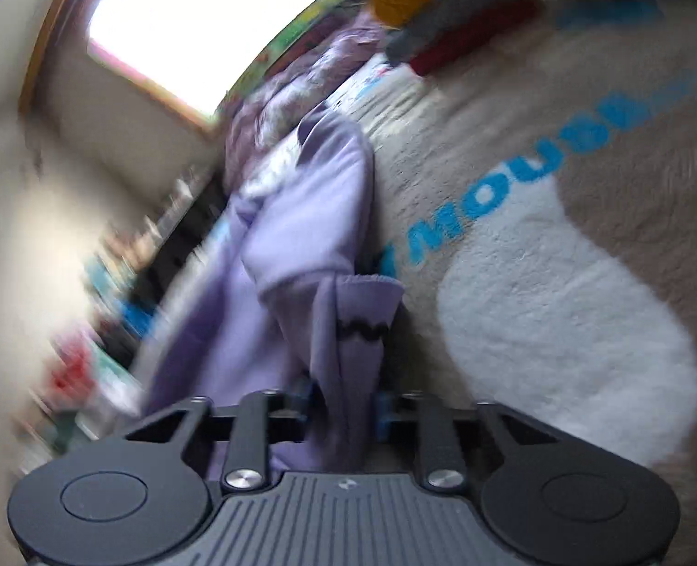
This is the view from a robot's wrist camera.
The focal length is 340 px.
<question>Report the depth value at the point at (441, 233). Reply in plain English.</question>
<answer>Roughly 16.0cm.</answer>
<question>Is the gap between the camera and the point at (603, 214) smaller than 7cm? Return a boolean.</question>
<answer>false</answer>
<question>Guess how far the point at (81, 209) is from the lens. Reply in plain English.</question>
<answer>The camera is 170.7cm from the point at (81, 209).</answer>
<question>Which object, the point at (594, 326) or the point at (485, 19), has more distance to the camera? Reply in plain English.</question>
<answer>The point at (485, 19), I'd say.</answer>
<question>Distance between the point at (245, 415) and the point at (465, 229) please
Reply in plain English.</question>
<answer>That's roughly 12.0cm.</answer>
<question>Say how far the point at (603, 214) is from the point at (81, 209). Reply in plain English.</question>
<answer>~247.6cm</answer>
